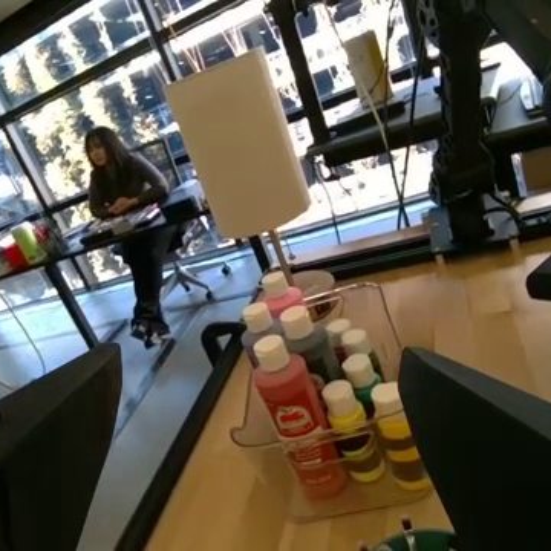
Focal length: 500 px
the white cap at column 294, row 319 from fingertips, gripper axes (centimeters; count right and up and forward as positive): [6.6, -13.9, 33.2]
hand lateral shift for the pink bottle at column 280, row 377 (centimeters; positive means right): 4.9
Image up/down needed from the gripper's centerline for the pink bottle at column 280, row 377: down
